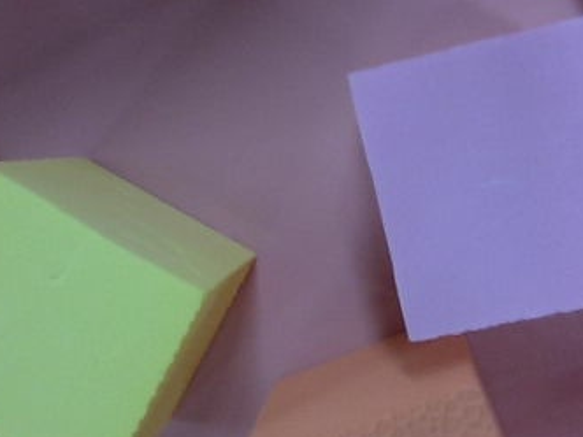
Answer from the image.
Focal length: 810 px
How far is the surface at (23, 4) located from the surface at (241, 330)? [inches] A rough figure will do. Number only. 5
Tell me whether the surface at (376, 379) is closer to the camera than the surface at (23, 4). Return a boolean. true
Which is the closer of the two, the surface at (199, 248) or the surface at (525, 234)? surface at (525, 234)
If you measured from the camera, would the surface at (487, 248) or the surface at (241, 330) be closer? surface at (487, 248)
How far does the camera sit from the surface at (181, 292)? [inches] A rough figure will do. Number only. 8
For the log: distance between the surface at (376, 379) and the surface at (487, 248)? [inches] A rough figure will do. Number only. 2
